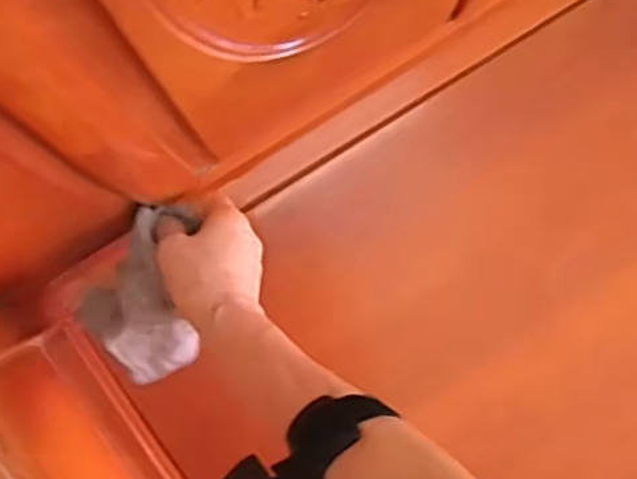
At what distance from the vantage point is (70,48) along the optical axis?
31.6cm

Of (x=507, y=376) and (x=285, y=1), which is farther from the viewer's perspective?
(x=507, y=376)

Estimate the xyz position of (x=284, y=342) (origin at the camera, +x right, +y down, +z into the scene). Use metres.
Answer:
(-0.020, 0.061, 0.437)

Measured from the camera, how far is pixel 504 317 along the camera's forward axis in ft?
2.412

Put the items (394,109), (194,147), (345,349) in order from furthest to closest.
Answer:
(345,349) → (394,109) → (194,147)

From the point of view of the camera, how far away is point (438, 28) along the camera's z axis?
57.2 cm

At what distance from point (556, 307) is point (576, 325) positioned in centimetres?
2.7

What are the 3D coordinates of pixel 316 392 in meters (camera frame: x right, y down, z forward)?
(-0.001, 0.084, 0.409)

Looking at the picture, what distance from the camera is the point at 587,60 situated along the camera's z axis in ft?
2.278

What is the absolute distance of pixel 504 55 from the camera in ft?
2.289

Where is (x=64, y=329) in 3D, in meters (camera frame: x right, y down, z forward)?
(-0.217, 0.078, 0.648)

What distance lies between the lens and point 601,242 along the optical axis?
0.715 m

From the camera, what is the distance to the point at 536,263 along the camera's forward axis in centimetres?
72.7

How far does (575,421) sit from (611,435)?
3.9 cm

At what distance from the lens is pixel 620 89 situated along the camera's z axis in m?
0.696

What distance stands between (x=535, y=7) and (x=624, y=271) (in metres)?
0.266

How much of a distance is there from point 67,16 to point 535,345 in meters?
0.570

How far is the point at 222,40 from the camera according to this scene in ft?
1.197

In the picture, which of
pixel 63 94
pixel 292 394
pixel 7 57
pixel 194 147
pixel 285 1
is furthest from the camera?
pixel 194 147

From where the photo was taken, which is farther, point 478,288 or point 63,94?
point 478,288

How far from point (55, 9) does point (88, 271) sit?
379 millimetres

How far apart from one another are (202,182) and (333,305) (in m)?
0.244

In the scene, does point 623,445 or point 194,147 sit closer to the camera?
point 194,147
